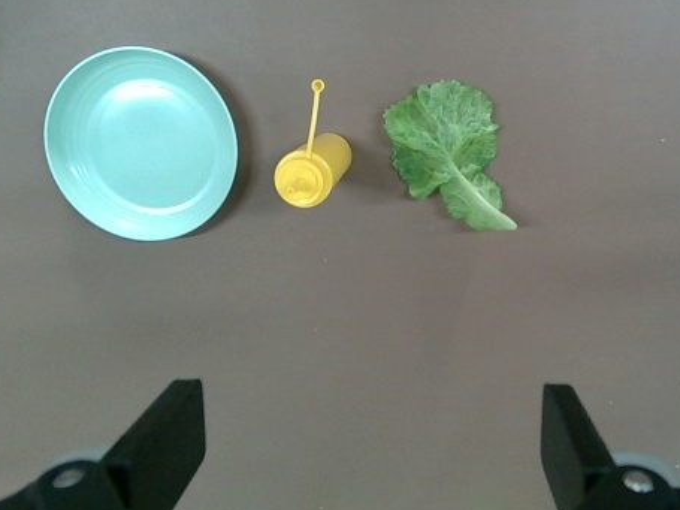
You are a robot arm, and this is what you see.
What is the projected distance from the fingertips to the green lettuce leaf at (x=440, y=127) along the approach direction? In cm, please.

The green lettuce leaf at (x=440, y=127) is 43.6 cm ahead.

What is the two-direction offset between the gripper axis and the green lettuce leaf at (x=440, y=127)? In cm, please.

The sideways and vertical offset from the gripper's axis to the green lettuce leaf at (x=440, y=127) is 3.9 cm right and 6.9 cm up.

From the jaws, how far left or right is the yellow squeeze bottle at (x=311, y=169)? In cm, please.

About 7.0 cm left.

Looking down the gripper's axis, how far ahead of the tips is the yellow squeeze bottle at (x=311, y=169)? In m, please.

0.305 m forward.

